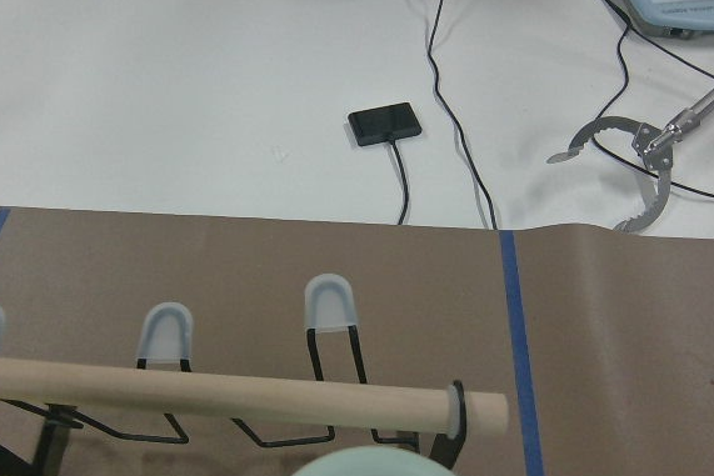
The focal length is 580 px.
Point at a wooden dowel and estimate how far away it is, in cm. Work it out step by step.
Location: (210, 392)
Edge pixels: (184, 413), (187, 374)
Size in pixels = √((187 − 184)² + (413 − 374)²) = 39 px
True size ≈ 1.3 cm
Depth = focal length × true size ÷ size in pixels = 580 × 1.3 ÷ 39 = 19.3 cm
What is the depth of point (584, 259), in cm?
42.0
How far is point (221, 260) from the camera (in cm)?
43.8
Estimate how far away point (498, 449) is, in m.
0.35
